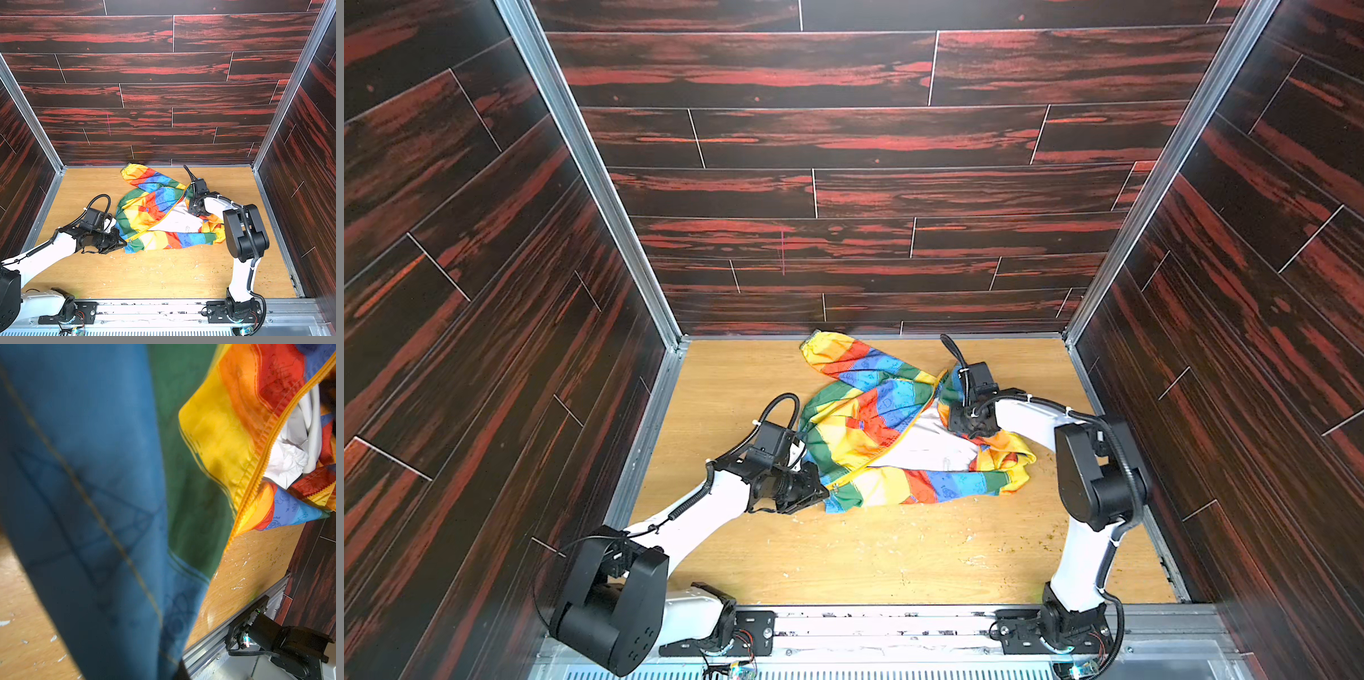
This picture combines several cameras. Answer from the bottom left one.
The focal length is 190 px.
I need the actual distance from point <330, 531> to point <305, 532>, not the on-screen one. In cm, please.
About 6.3 cm

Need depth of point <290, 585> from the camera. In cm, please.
About 70.9 cm

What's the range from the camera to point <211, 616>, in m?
About 0.330 m

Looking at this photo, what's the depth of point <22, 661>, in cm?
About 11.9 cm

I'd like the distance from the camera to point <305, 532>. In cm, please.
About 67.2 cm

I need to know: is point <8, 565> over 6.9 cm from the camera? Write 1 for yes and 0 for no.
1

